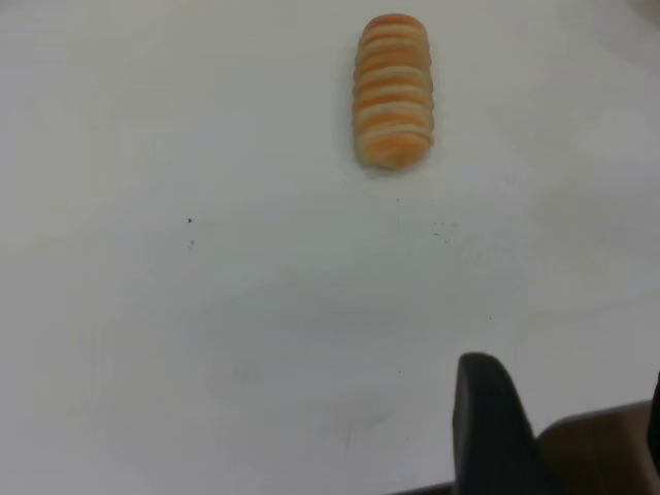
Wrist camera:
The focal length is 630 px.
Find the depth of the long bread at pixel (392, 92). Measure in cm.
It's roughly 49.2cm from the lens.
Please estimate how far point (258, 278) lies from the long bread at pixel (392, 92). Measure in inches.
Somewhere around 7.0in.
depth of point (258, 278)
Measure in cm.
Roughly 47.8cm.
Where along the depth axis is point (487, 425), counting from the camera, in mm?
Depth: 97mm.
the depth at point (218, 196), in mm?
The camera is 514mm from point (218, 196).
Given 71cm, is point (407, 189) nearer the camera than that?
Yes
